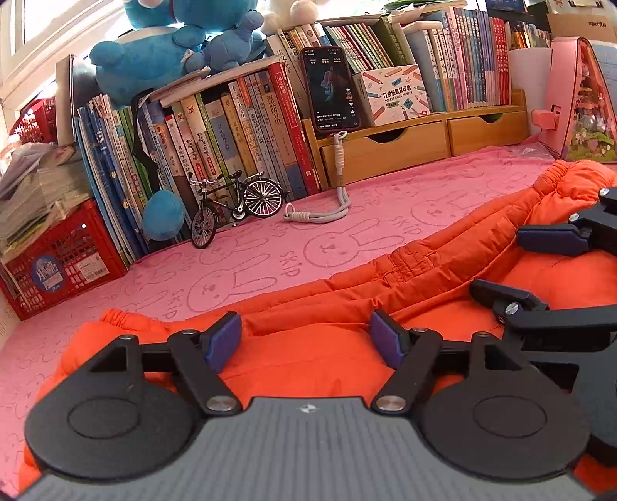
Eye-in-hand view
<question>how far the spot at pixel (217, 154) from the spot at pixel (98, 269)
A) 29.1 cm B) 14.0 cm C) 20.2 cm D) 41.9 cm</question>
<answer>A</answer>
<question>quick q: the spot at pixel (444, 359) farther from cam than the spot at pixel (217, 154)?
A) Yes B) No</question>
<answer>B</answer>
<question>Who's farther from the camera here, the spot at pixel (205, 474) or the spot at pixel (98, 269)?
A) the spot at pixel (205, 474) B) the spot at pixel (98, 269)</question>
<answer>B</answer>
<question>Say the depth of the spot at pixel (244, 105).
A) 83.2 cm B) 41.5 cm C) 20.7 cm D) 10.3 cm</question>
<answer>B</answer>
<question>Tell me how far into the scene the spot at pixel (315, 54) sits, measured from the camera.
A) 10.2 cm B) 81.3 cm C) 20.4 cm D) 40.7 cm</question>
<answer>D</answer>
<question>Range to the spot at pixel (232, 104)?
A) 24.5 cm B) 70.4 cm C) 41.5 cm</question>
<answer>C</answer>
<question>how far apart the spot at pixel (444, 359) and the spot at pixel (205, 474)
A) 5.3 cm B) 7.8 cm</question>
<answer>B</answer>
